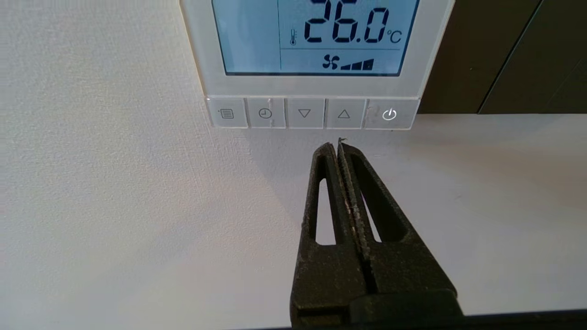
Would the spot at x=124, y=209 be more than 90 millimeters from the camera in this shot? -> yep
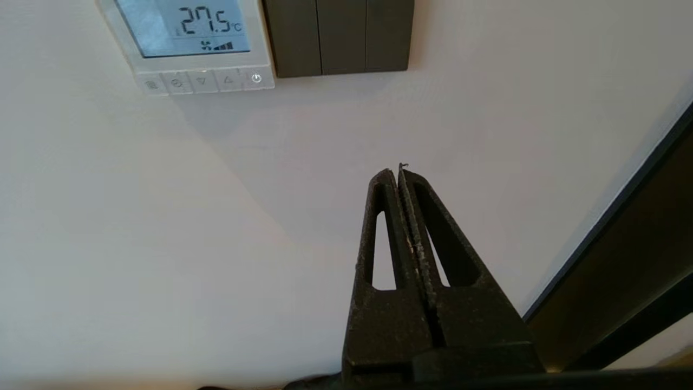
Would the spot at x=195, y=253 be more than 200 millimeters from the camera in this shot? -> yep
